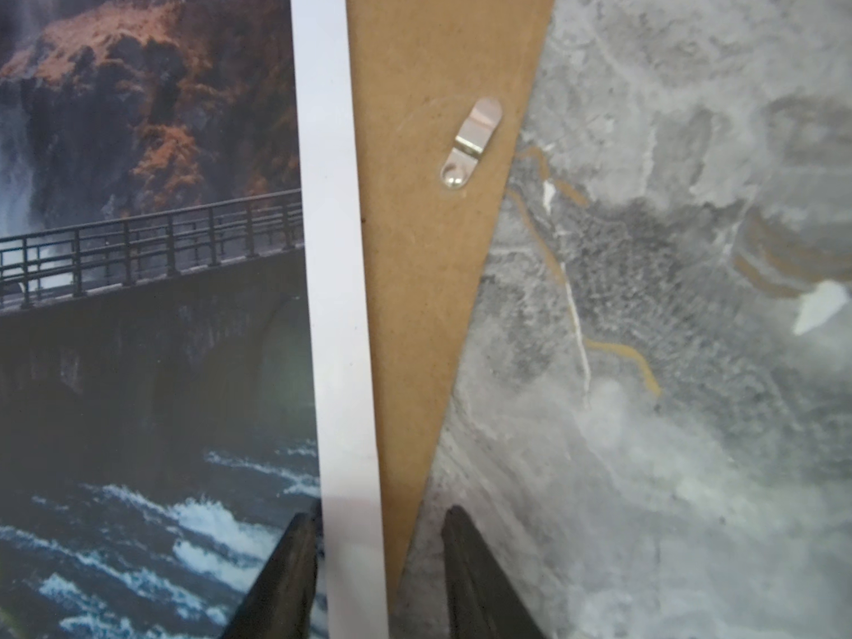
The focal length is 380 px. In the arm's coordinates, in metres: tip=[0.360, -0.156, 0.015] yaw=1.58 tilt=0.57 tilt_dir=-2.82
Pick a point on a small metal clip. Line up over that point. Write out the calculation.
Small metal clip: pixel (470, 144)
Going straight down, the gripper lands at: (377, 525)
Gap right in the image ~ 0.026 m
Gap up in the image ~ 0.092 m
Image right, in the arm's axes = (cos(yaw), sin(yaw)) = (cos(1.58), sin(1.58)) = (-0.009, 1.000)
Image up, in the arm's axes = (-sin(yaw), cos(yaw)) = (-1.000, -0.009)
Move = gap right * image right + gap up * image up = 0.026 * (-0.009, 1.000) + 0.092 * (-1.000, -0.009) = (-0.092, 0.025) m
Goal = tip + move = (0.360, -0.156) + (-0.092, 0.025) = (0.268, -0.131) m
Distance to move = sqrt((-0.092)**2 + 0.025**2) = 0.095 m
Lined up to begin with (within 0.02 m)? 0.095 >= 0.02, so no
